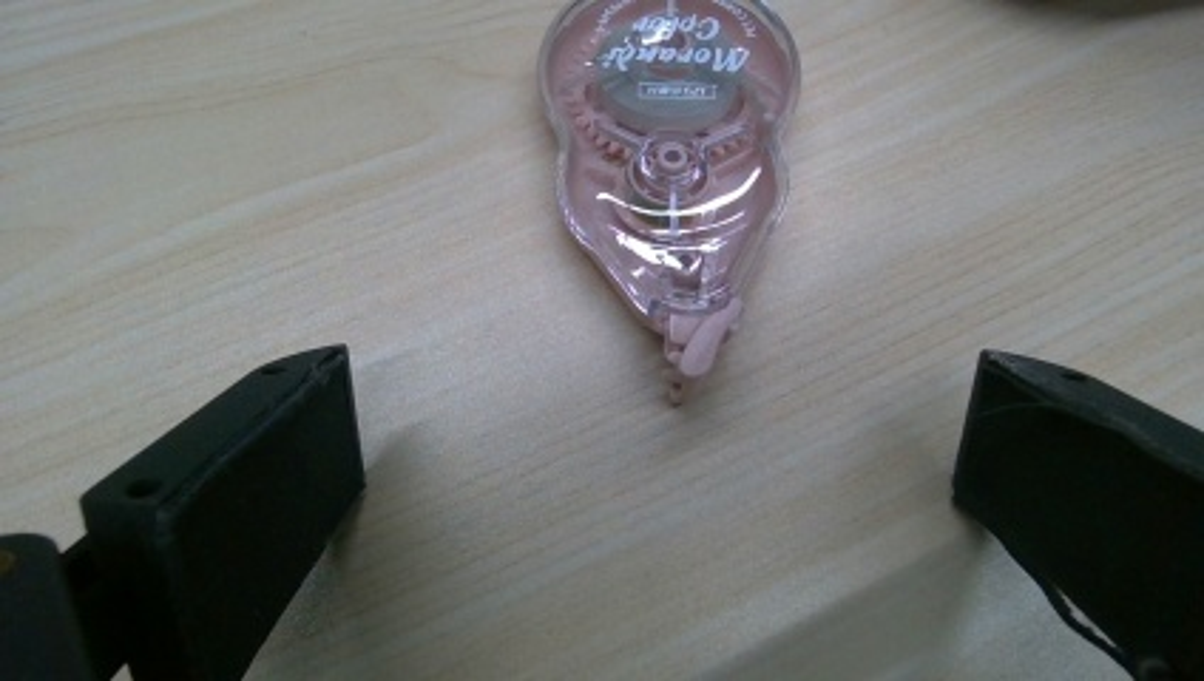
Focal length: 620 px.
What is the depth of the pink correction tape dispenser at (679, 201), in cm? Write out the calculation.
Real size ≈ 4.1 cm
Endpoints: (560, 201), (782, 201)
Size in pixels = 782 - 560 = 222 px
Depth = focal length * real size / size in pixels = 620 * 4.1 / 222 = 11.5 cm
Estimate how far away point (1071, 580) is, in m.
0.07
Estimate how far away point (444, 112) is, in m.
0.13
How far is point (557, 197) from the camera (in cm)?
11.6
